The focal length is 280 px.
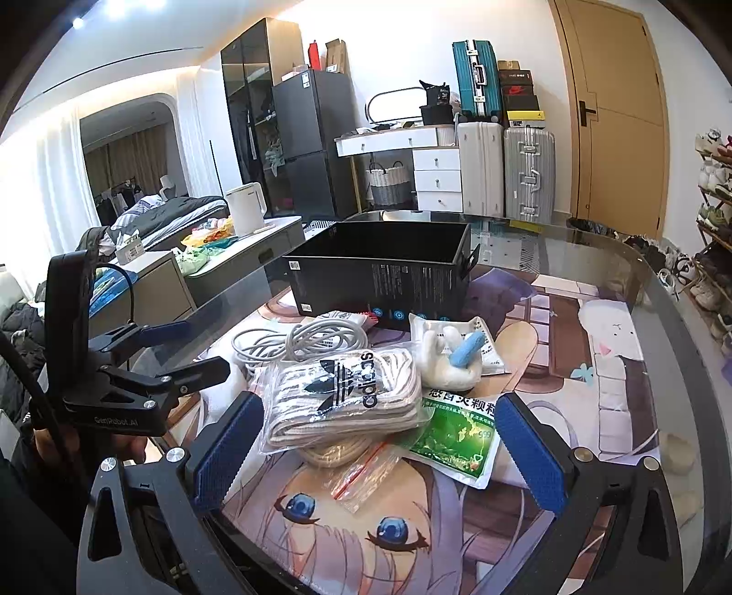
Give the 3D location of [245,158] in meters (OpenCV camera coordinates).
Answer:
(-1.479, -1.746, 2.467)

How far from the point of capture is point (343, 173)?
7.279ft

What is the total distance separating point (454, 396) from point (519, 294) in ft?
0.613

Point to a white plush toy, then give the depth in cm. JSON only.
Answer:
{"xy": [451, 362], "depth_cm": 18.2}

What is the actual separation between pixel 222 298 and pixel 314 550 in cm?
39.6

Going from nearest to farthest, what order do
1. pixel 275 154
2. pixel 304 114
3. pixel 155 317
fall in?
1. pixel 155 317
2. pixel 304 114
3. pixel 275 154

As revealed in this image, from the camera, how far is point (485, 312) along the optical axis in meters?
0.278

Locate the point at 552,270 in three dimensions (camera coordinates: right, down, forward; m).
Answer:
(0.249, -0.067, 0.346)

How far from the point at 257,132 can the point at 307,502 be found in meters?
3.197

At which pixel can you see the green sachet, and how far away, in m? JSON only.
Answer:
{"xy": [458, 435], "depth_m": 0.157}

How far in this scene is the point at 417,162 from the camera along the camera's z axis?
1801mm

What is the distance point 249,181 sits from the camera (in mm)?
2644

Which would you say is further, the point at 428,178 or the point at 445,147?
the point at 428,178

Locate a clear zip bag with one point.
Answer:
(362,476)

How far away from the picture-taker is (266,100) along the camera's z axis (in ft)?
6.538

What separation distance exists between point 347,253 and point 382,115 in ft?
7.643

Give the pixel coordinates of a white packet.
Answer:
(488, 347)

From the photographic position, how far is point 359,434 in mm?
151

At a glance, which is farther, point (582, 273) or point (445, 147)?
point (445, 147)

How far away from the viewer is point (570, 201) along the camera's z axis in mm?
1773

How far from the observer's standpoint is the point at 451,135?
1.599m
